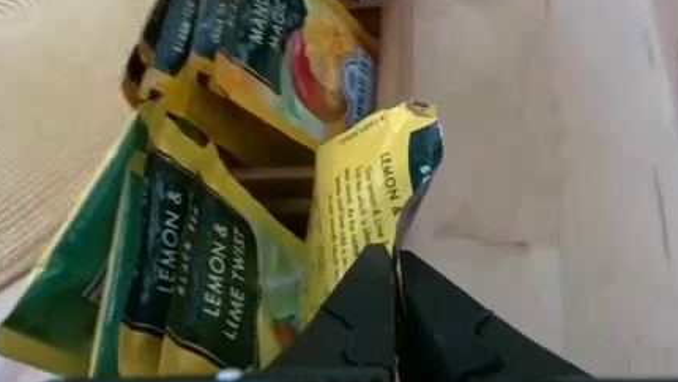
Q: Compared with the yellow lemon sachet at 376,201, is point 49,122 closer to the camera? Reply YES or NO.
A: NO
